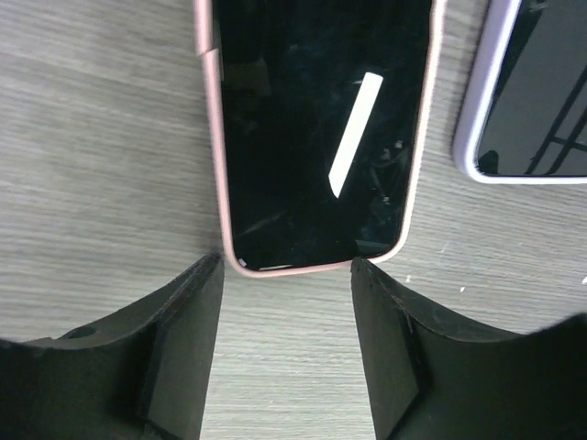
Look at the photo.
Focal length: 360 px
L/R of the lilac-cased phone near (541, 92) w.r.t. gripper: Right
the pink-cased phone near (316, 137) lateral offset from jaws: Right: 0.5 in
fingertip advance needed to reach the pink-cased phone near (316, 137): 0.9 in
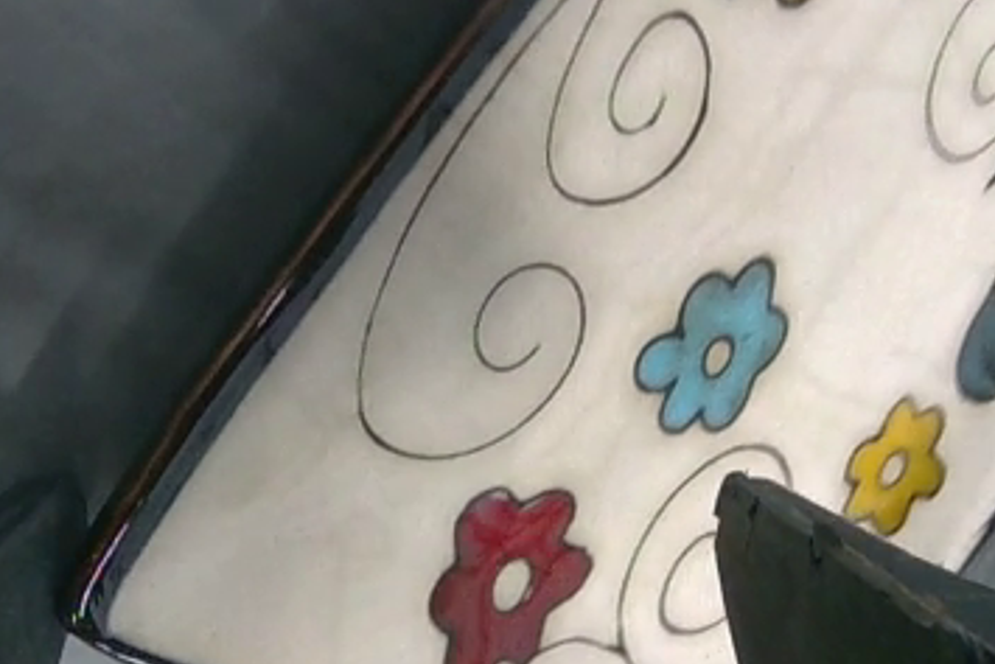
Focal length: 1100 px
L/R of the plate near (699, 273) w.r.t. gripper: Right
fingertip advance needed to reach the plate near (699, 273): 2.0 in
